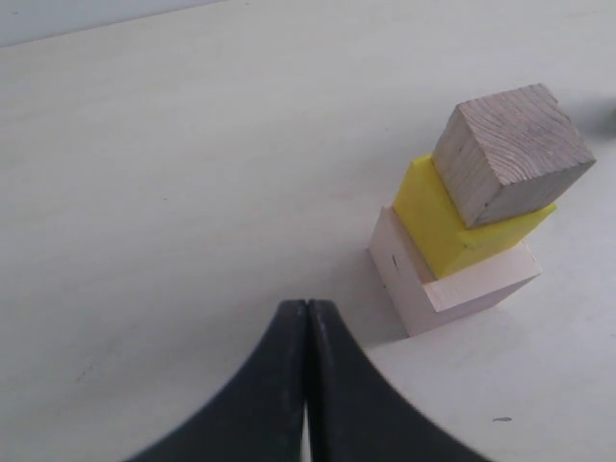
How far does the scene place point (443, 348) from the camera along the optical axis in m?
0.366

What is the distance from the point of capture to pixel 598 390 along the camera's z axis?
0.355 m

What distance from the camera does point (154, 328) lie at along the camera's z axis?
1.206ft

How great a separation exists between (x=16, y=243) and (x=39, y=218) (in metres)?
0.027

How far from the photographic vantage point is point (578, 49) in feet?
1.692

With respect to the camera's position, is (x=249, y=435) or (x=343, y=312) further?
(x=343, y=312)

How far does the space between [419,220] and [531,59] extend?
316mm

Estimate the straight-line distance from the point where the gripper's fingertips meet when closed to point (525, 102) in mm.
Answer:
179

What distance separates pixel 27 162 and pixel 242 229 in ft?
0.684

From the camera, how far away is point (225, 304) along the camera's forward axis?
1.239 ft

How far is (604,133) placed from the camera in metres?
0.465

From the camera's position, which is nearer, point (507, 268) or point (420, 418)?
point (420, 418)

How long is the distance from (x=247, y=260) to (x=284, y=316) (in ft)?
0.966

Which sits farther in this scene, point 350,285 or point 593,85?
point 593,85

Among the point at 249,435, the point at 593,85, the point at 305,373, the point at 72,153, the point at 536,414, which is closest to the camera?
the point at 249,435

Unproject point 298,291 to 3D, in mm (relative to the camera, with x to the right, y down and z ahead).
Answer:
(-6, 66, 384)

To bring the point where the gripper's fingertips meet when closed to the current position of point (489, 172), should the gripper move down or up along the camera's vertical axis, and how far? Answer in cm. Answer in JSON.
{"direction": "up", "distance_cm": 4.9}

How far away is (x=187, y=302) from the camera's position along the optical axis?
1.240 feet

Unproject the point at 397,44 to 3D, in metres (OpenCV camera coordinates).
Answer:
(0.098, -0.178, 0.514)

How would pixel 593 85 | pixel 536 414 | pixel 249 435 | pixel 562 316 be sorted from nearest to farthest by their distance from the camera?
pixel 249 435, pixel 536 414, pixel 562 316, pixel 593 85

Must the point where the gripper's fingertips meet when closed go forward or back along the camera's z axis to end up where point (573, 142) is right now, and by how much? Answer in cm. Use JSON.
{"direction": "forward", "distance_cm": 10.6}

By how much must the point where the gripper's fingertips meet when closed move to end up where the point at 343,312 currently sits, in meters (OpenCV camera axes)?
(0.028, 0.050, 0.258)

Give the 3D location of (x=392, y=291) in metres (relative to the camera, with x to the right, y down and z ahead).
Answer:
(0.068, 0.064, 0.375)

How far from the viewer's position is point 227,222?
411mm

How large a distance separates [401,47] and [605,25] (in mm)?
235

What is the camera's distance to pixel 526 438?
1.112 ft
